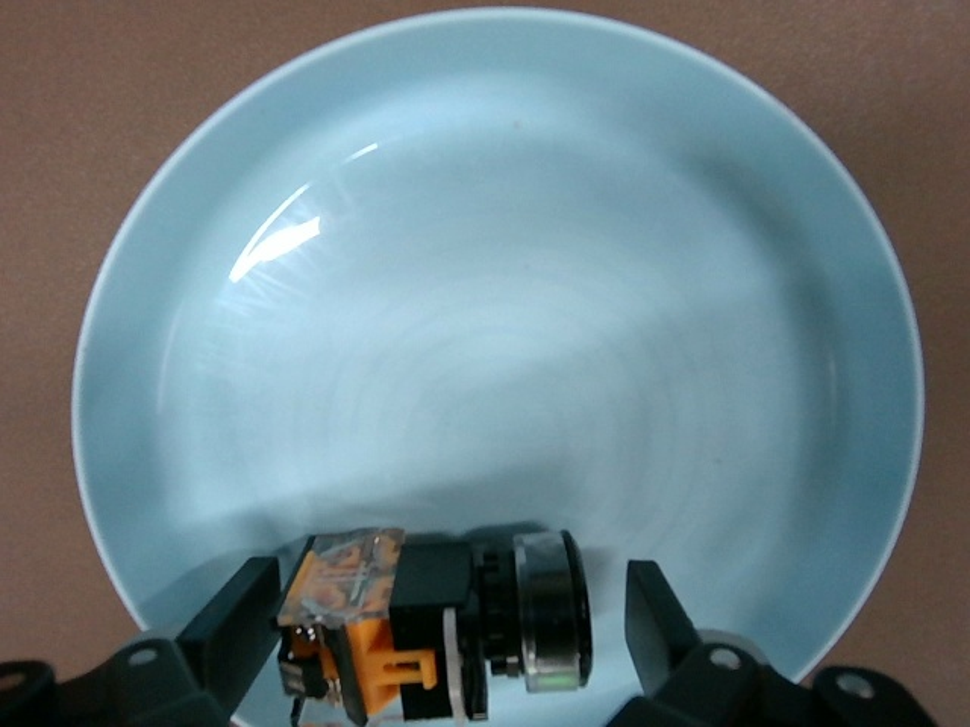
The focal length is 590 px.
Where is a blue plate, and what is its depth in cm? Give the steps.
Location: (493, 265)
Edge pixels: (111, 249), (913, 474)
Size in the image = √((913 − 111)² + (474 − 249)²) = 833 px
True size ≈ 17.7 cm
Depth = focal length × true size / size in the image = 590 × 17.7 / 833 = 12.5 cm
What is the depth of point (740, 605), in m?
0.156
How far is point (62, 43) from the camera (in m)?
0.123
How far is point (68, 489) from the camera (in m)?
0.149
